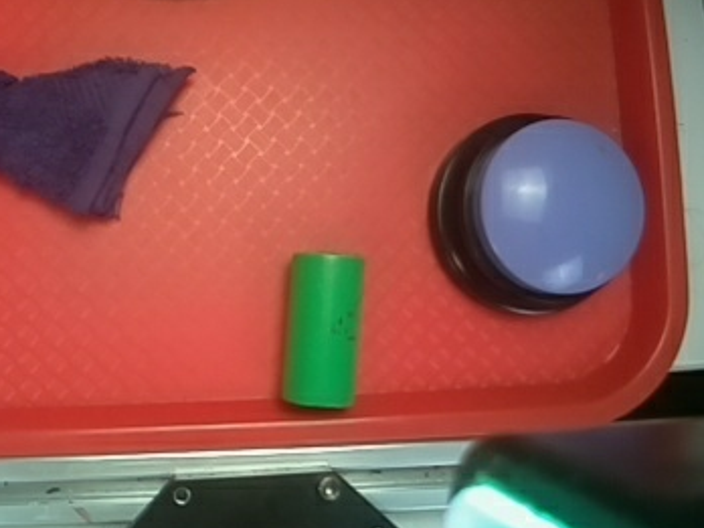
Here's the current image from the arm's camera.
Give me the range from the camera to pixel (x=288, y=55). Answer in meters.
0.31 m
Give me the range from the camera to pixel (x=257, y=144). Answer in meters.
0.31 m
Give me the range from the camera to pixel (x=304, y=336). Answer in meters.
0.28 m
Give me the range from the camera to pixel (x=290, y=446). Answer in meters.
0.28 m
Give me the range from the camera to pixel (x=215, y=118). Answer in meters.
0.30 m
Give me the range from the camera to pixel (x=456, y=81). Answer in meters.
0.33 m
